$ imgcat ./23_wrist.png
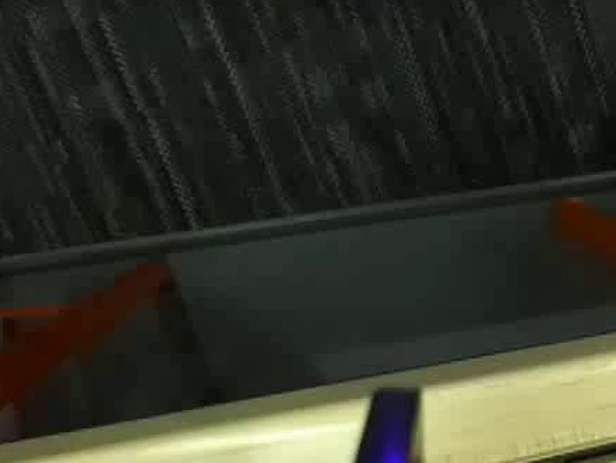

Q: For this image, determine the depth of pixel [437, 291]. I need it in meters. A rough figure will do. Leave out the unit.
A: 1.4
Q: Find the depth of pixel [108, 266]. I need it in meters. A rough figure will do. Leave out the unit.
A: 1.4
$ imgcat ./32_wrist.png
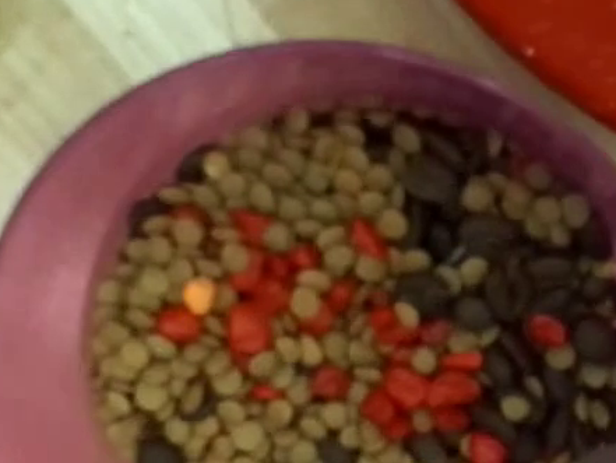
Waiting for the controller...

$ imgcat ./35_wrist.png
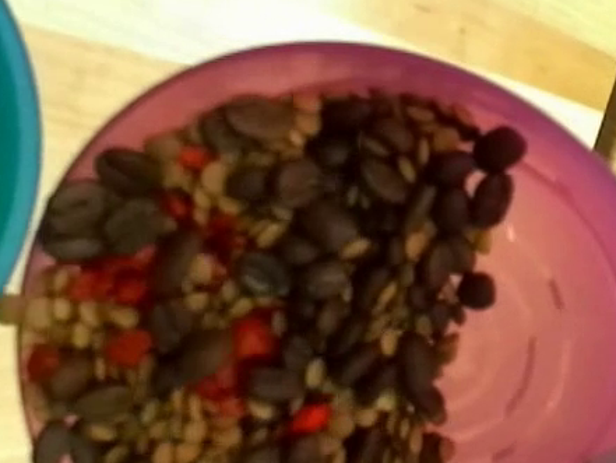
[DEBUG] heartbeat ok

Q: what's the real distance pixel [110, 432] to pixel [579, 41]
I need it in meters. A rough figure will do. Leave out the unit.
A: 0.3
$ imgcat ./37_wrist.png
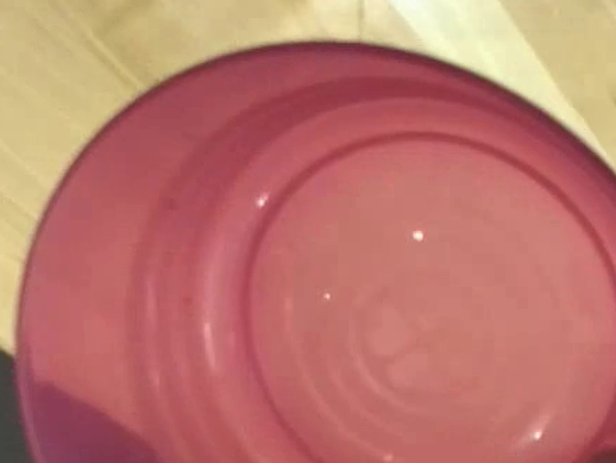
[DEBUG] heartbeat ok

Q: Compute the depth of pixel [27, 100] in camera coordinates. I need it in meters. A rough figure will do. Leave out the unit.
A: 0.3
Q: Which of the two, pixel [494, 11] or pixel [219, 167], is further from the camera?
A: pixel [494, 11]
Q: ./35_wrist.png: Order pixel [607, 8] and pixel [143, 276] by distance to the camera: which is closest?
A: pixel [143, 276]
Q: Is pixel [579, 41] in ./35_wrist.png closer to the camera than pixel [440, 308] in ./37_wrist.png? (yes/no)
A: no
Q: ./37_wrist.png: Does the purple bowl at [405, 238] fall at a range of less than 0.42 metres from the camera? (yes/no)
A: yes
